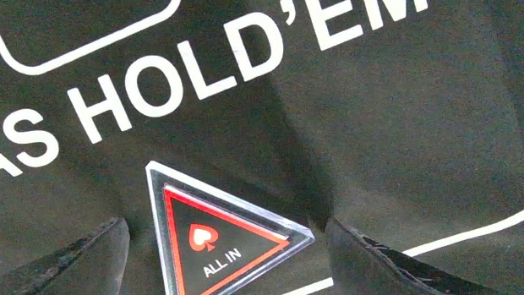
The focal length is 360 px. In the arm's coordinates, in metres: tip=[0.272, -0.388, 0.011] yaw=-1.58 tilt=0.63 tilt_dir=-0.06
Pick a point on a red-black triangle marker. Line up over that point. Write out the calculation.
Red-black triangle marker: at (220, 241)
Spot straight below the gripper: (227, 225)
Gap right in the image ≈ -0.003 m
Gap up in the image ≈ -0.005 m
Image right, in the arm's axes = (cos(yaw), sin(yaw)) = (cos(-1.58), sin(-1.58)) = (-0.009, -1.000)
Image up, in the arm's axes = (-sin(yaw), cos(yaw)) = (1.000, -0.009)
Move = gap right × image right + gap up × image up = -0.003 × (-0.009, -1.000) + (-0.005) × (1.000, -0.009) = (-0.005, 0.003) m
Goal = tip + move = (0.272, -0.388) + (-0.005, 0.003) = (0.267, -0.385) m
Distance to move = √((-0.005)² + 0.003²) = 0.006 m
Lined up before moving (within 0.02 m)? 0.006 < 0.02, so yes
